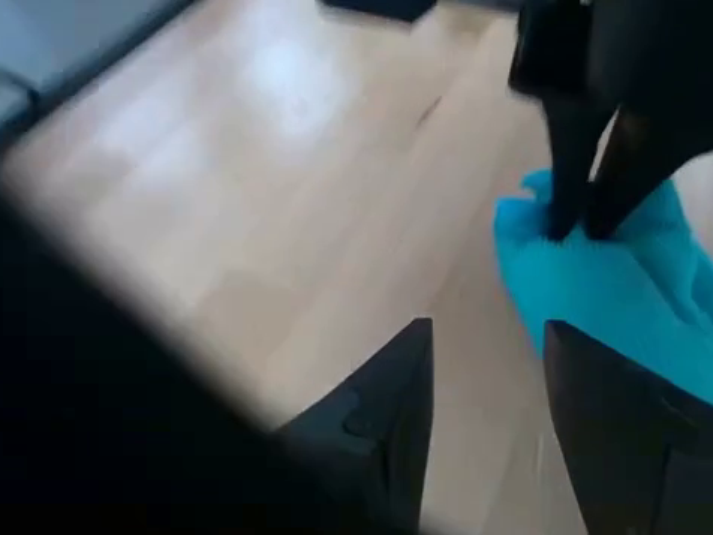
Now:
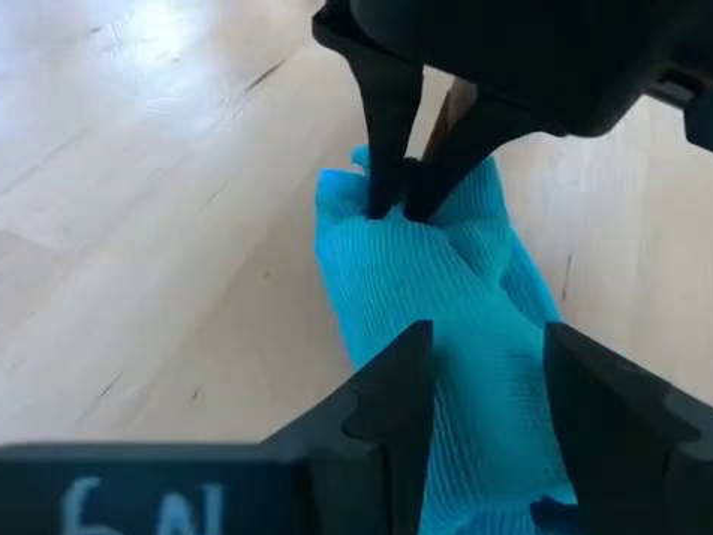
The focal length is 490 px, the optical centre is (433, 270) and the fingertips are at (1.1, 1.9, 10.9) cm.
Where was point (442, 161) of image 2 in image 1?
[620, 179]
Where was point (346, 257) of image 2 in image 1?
[534, 278]
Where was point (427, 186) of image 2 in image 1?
[607, 206]
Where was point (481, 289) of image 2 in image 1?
[672, 303]
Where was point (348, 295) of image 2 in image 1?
[539, 316]
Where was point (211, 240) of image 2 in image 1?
[408, 271]
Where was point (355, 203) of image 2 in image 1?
[534, 227]
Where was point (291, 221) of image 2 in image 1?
[473, 248]
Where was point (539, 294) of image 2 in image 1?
out of view
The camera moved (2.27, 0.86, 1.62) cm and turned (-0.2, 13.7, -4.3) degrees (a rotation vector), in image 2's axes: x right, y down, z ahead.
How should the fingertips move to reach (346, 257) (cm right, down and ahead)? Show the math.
Match in image 1: (534, 278)
Lens distortion: small
Corrected for the turn = (534, 278) rotated by (0.2, -13.7, 4.3) degrees = (415, 279)
Disparity in x = 415 - 346 = 69 px
Pixels from centre = 415 - 433 = -18 px
Depth = (focal length × move right - pixels from centre × move ahead) / disparity = (490 × 2.27 - (-18) × 1.62) / 69 = (1112.3 - (-29.16)) / 69 = 1141.46 / 69 = 16.5 cm
Right of the camera = (x - centre x) × depth / focal length = (346 - 433) × 16.5 / 490 = -2.9 cm
Down from the camera = (y - centre y) × depth / focal length = (257 - 270) × 16.5 / 490 = -0.4 cm
Offset = (right, down, depth) - fingertips = (-2.9, -0.4, 16.5) - (1.1, 1.9, 10.9) = (-4.0, -2.3, 5.6) cm
Would closing now pinch that exact spot? no
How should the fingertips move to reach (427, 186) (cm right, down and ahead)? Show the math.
Match in image 1: (607, 206)
Lens distortion: small
Corrected for the turn = (607, 206) rotated by (0.2, -13.7, 4.3) degrees = (487, 216)
Disparity in x = 487 - 427 = 60 px
Pixels from centre = 487 - 433 = 54 px
Depth = (focal length × move right - pixels from centre × move ahead) / disparity = (490 × 2.27 - 54 × 1.62) / 60 = (1112.3 - 87.48) / 60 = 1024.82 / 60 = 17.1 cm
Right of the camera = (x - centre x) × depth / focal length = (427 - 433) × 17.1 / 490 = -0.2 cm
Down from the camera = (y - centre y) × depth / focal length = (186 - 270) × 17.1 / 490 = -2.9 cm
Offset = (right, down, depth) - fingertips = (-0.2, -2.9, 17.1) - (1.1, 1.9, 10.9) = (-1.3, -4.8, 6.2) cm
Would closing now pinch that exact spot? no
